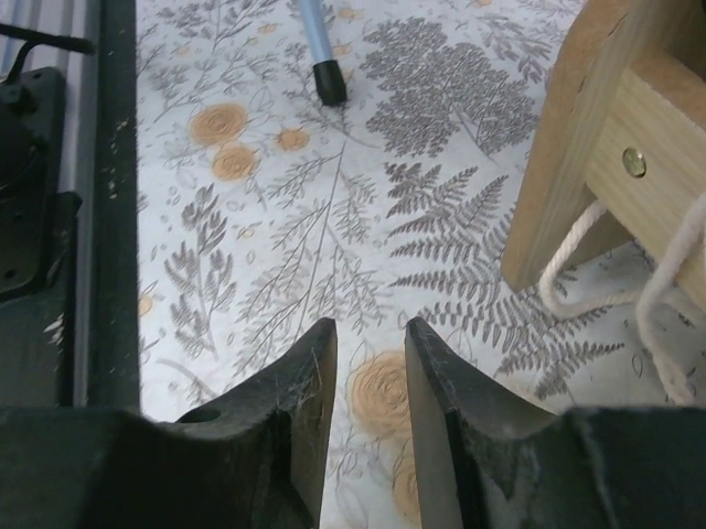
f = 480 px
* **the surface at (x=238, y=169) or the surface at (x=366, y=435) nearer camera:** The surface at (x=366, y=435).
* **d(the surface at (x=171, y=35), the surface at (x=238, y=169)):** 7 inches.
* **the surface at (x=313, y=24) depth (from camera):** 12 inches.
* **the surface at (x=238, y=63) z-depth:** 14 inches.
